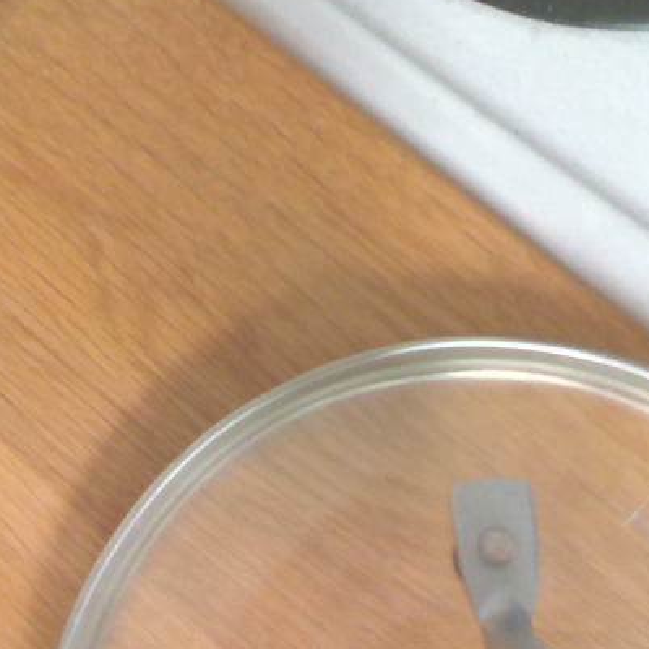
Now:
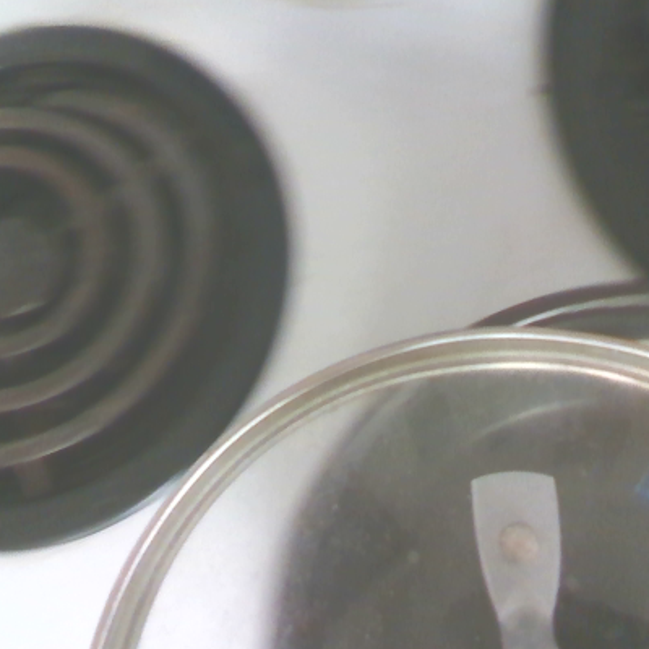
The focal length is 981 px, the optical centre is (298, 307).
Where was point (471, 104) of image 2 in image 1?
out of view
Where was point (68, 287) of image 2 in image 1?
out of view
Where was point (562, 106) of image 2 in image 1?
out of view
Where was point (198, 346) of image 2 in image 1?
out of view
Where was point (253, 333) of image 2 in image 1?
out of view
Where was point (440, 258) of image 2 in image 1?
out of view
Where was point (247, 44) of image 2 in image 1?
out of view
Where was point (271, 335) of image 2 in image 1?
out of view
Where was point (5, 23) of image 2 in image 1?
out of view
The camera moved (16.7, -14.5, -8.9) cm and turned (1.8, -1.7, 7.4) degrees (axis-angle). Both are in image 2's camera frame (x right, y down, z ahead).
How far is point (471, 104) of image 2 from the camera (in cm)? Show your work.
Match in image 1: out of view, so can't triangulate
Depth by eye: about 35.2 cm
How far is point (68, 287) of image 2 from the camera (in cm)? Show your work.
Match in image 1: out of view, so can't triangulate
Depth by eye: about 34.2 cm
